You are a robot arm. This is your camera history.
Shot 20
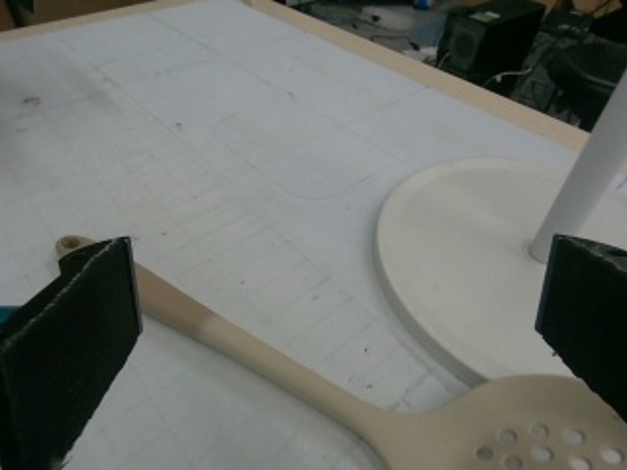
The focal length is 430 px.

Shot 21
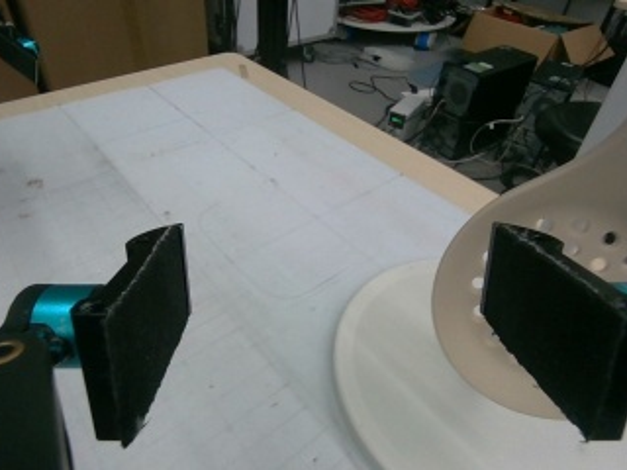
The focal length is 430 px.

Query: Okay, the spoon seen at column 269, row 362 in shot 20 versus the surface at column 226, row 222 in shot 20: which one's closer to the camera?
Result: spoon seen at column 269, row 362 in shot 20
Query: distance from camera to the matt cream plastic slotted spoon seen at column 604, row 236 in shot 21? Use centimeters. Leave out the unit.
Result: 17.4
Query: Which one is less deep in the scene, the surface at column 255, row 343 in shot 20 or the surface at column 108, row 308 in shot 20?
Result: surface at column 108, row 308 in shot 20
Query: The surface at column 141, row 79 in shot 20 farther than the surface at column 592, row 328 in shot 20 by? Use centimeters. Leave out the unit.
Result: 35.7
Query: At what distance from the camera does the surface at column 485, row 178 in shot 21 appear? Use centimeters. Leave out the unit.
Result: 166.9
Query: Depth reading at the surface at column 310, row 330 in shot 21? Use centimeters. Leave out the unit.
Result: 31.9
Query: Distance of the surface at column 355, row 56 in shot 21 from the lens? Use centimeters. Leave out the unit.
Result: 252.9
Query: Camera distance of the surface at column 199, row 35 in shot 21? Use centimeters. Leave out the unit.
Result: 187.4
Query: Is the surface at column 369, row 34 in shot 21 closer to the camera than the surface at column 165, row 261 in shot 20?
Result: No
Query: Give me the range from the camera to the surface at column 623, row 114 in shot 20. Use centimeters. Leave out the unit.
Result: 19.7
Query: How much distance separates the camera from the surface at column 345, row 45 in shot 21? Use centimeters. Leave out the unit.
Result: 263.5
